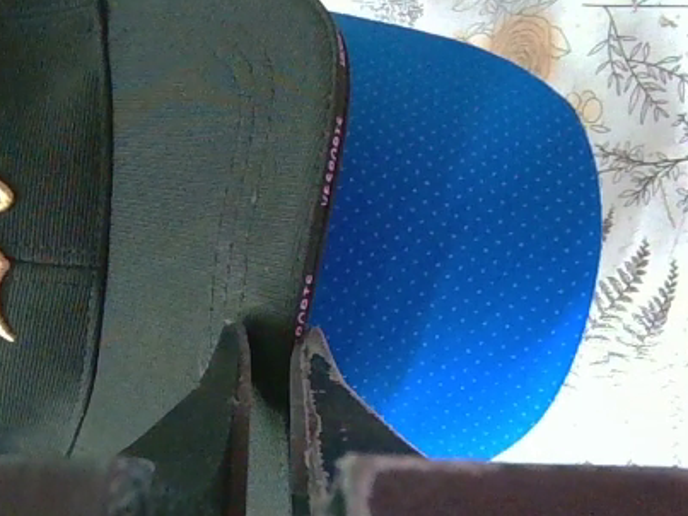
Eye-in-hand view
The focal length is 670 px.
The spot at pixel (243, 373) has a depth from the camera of 0.112 m.
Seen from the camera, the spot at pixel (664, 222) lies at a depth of 0.238 m.
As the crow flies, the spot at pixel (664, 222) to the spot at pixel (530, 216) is 0.084 m.
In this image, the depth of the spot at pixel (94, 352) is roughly 0.169 m.
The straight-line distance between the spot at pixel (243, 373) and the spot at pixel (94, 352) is 0.075 m.
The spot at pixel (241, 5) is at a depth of 0.164 m.
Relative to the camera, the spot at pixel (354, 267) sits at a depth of 0.168 m.
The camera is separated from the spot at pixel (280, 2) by 0.159 m.
